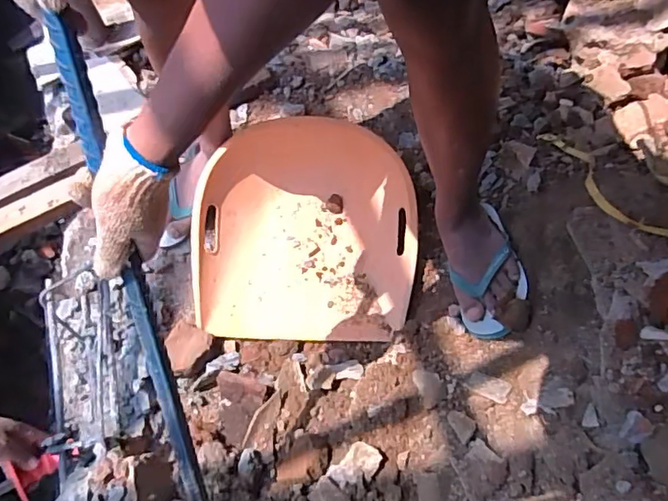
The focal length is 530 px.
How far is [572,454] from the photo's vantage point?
60.8 centimetres

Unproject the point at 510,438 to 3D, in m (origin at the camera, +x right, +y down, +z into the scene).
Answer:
(0.229, 0.243, 0.683)

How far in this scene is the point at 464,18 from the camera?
529 mm

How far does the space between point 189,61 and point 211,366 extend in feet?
1.916

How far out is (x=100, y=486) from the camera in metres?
0.693

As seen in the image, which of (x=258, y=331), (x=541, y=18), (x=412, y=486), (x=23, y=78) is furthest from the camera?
(x=23, y=78)

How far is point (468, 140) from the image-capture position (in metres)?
0.679

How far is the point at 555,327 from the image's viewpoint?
0.757m

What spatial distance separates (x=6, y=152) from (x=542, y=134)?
160.1 cm

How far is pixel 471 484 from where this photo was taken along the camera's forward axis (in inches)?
25.79

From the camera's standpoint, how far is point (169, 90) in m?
0.427

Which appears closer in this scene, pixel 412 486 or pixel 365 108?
pixel 412 486

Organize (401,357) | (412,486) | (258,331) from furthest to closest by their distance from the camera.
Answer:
(258,331), (401,357), (412,486)

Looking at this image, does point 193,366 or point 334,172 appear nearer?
point 193,366

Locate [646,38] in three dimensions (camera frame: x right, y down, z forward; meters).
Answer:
(0.618, -0.419, 1.043)

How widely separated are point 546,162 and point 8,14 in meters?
1.994

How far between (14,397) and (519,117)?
1.328m

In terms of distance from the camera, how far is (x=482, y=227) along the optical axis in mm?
886

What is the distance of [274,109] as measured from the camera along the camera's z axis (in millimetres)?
1102

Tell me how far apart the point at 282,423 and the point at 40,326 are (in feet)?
3.112

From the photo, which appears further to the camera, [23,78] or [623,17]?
[23,78]

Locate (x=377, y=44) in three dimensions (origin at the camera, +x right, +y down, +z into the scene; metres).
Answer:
(0.098, -0.464, 1.189)

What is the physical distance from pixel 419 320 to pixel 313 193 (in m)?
0.348
